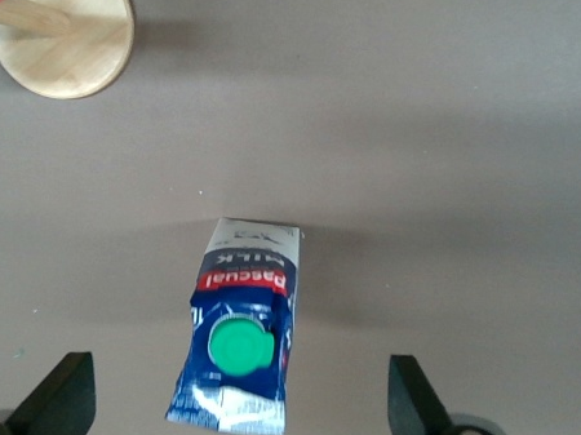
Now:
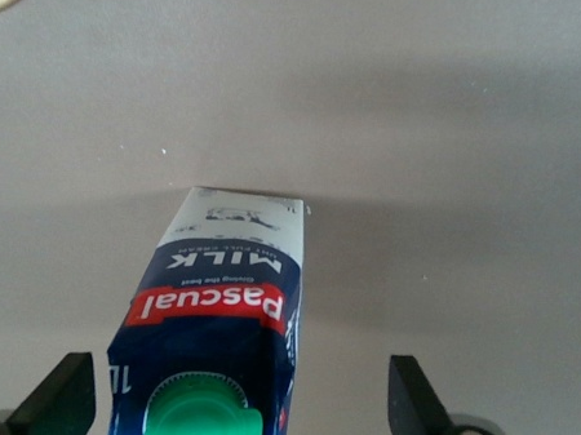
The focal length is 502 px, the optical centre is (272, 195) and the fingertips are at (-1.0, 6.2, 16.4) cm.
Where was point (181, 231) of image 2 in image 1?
[219, 244]
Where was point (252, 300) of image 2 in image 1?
[268, 277]
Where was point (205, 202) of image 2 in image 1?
[232, 227]
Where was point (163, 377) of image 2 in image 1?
[220, 316]
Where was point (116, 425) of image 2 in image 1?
[194, 342]
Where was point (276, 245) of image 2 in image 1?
[281, 253]
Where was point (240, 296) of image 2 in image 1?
[261, 275]
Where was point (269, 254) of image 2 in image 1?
[276, 257]
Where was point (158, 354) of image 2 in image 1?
[216, 304]
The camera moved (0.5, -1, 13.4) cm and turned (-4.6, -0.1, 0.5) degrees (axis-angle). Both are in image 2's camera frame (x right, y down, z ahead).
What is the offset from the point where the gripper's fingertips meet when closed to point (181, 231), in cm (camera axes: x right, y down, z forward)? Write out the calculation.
Match in image 1: (219, 244)
Lens distortion: small
Without the rotation = (219, 244) rotated by (4.6, 0.1, -0.5) degrees = (220, 204)
Shift in x = 220 - 181 = 39 px
Pixels from centre = 220 - 272 = -52 px
Depth = (focal length * move right - pixels from centre * move ahead) / shift = (502 * 0.5 - (-52) * 13.4) / 39 = (251 - (-696.8)) / 39 = 947.8 / 39 = 24.3 cm
Right of the camera = (x - centre x) * depth / focal length = (181 - 272) * 24.3 / 502 = -4.4 cm
Down from the camera = (y - centre y) * depth / focal length = (231 - 195) * 24.3 / 502 = 1.7 cm
Offset = (right, down, depth) - fingertips = (-4.4, 1.7, 24.3) - (-1.0, 6.2, 16.4) = (-3.4, -4.5, 7.9) cm
Would closing now pinch that exact spot? no
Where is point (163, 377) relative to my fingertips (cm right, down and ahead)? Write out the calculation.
Match in image 1: (220, 316)
Lens distortion: small
Without the rotation = (220, 316) rotated by (4.6, 0.1, -0.5) degrees = (223, 274)
Shift in y = 274 - 377 = -103 px
Pixels from centre = 274 - 195 = 79 px
Depth = (focal length * move down - pixels from centre * move ahead) / shift = (502 * (-1) - 79 * 13.4) / (-103) = (-502 - 1058.6) / (-103) = -1560.6 / (-103) = 15.2 cm
Right of the camera = (x - centre x) * depth / focal length = (163 - 272) * 15.2 / 502 = -3.3 cm
Down from the camera = (y - centre y) * depth / focal length = (377 - 195) * 15.2 / 502 = 5.5 cm
Offset = (right, down, depth) - fingertips = (-3.3, 5.5, 15.2) - (-1.0, 6.2, 16.4) = (-2.3, -0.7, -1.2) cm
Would closing now pinch that exact spot? maybe
